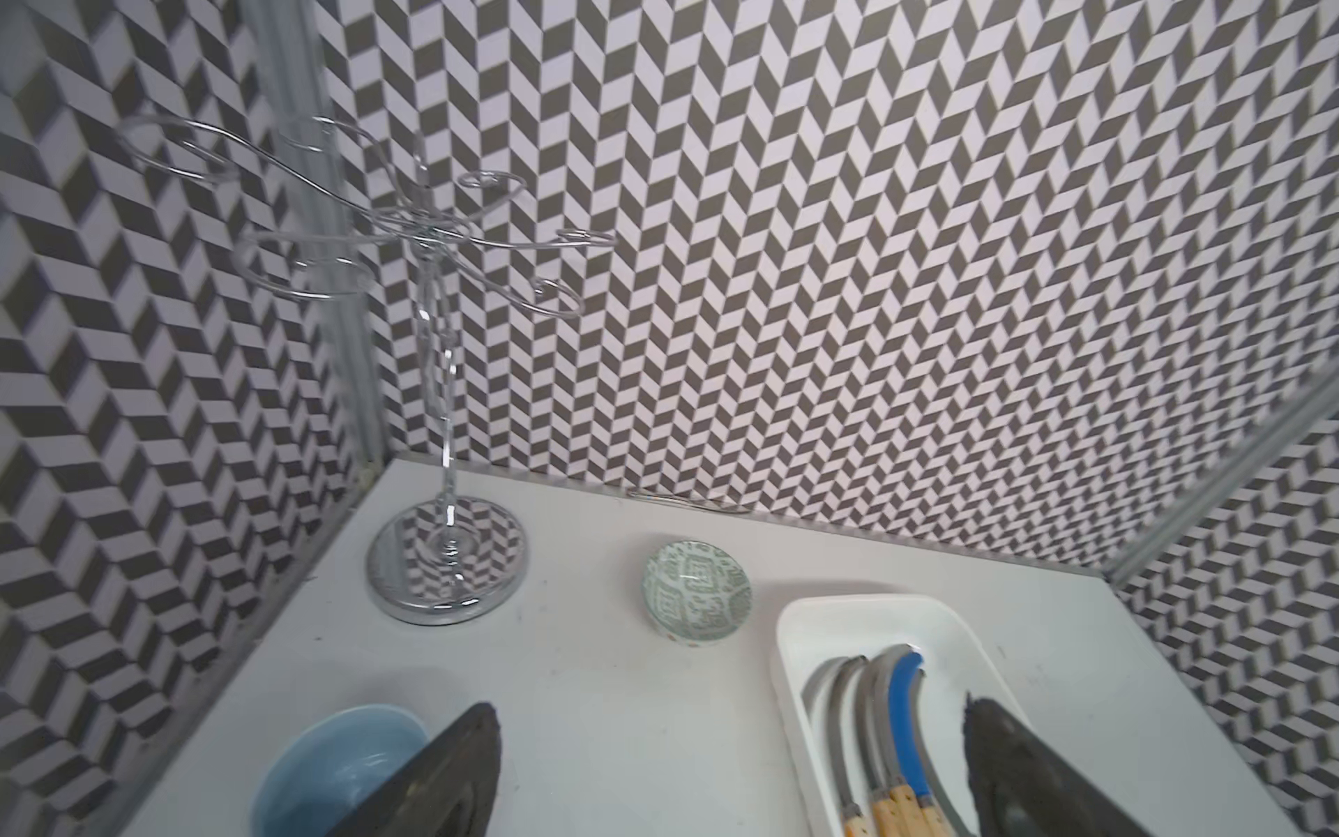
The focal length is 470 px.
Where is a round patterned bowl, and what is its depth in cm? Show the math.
Location: (694, 582)
Opposite edges: (650, 614), (741, 568)
Apparent span = √((741 - 650)² + (614 - 568)²) = 102 px
Actual span ≈ 11.6 cm
Depth = focal length × actual span / apparent span = 470 × 11.6 / 102 = 53.5 cm
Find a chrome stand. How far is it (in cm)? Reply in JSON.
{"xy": [448, 559], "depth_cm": 50.1}
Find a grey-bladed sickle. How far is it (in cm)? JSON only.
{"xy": [853, 664], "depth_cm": 53.4}
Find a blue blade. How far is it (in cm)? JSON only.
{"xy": [904, 672], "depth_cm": 54.4}
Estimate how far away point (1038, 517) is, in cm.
75.8
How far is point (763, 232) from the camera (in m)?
0.482
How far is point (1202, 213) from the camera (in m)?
0.487
